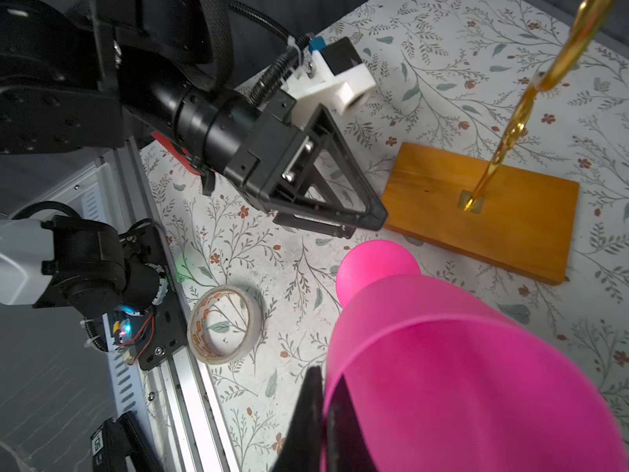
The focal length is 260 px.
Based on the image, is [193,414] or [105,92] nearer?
[105,92]

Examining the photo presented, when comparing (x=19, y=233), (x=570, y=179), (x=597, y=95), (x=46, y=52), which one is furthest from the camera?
(x=597, y=95)

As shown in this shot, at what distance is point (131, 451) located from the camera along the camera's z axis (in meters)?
0.316

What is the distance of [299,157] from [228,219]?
0.287m

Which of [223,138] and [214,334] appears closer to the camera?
[223,138]

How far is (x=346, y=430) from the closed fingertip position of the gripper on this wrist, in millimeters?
31

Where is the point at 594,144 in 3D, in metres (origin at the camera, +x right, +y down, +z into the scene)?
(0.362, -0.111, 0.321)

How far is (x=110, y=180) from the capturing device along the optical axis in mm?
506

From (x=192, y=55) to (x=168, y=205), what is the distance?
13.30 inches

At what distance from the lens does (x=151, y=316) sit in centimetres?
37.9

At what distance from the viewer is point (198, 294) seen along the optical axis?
38.9cm

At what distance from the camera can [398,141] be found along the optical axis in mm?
393

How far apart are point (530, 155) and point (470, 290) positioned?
195 millimetres

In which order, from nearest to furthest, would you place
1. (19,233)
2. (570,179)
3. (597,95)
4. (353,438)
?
(353,438)
(19,233)
(570,179)
(597,95)

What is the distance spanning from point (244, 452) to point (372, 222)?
296mm

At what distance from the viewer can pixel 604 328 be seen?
260 millimetres

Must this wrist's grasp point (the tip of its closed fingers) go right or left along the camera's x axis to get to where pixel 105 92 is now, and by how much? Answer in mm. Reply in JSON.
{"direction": "left", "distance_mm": 131}

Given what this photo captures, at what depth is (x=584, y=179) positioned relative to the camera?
31.1 centimetres

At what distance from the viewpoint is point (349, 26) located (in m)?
0.497

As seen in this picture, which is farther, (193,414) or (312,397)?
(193,414)

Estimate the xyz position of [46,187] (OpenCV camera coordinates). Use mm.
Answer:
(-512, -88, 530)

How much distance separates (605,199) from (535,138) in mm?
106

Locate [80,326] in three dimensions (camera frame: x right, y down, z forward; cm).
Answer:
(-34.9, 12.5, 41.5)

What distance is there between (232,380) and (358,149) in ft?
1.133

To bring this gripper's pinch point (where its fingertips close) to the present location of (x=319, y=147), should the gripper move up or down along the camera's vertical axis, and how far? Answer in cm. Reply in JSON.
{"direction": "up", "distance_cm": 10.1}

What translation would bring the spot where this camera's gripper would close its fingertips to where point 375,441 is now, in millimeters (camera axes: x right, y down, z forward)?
(23, 41, 29)

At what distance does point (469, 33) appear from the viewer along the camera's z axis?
0.426m
